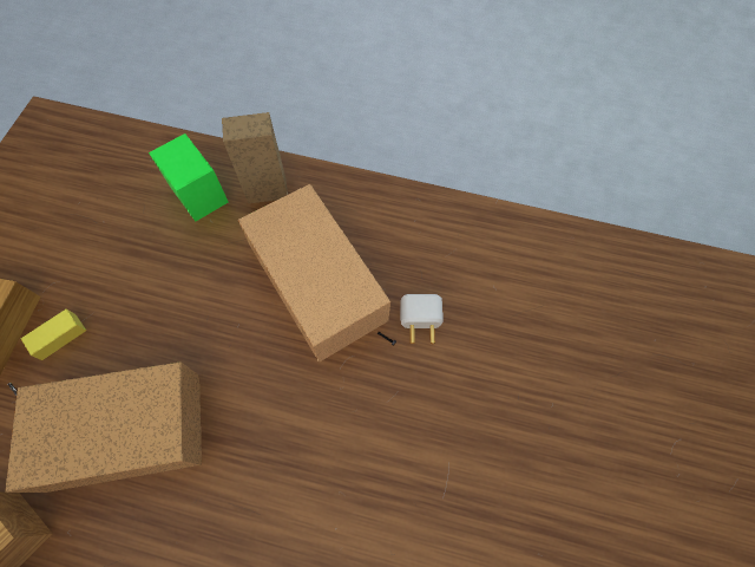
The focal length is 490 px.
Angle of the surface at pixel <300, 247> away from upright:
90 deg
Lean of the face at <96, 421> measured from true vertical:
90 deg
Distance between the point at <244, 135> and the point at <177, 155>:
8.8 centimeters
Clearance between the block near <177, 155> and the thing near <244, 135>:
2.0 centimeters
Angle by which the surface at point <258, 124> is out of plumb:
90 deg
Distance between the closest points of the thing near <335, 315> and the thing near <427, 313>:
1.2 centimeters
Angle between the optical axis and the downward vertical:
24 deg
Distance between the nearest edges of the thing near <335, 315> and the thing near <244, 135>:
3.0 centimeters
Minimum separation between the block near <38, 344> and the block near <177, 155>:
14.4 centimeters
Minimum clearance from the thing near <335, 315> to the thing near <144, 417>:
9.9 centimeters
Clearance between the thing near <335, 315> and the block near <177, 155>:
5.8 centimeters
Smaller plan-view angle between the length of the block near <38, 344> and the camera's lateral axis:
41 deg
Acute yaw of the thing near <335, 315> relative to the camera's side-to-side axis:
58 deg
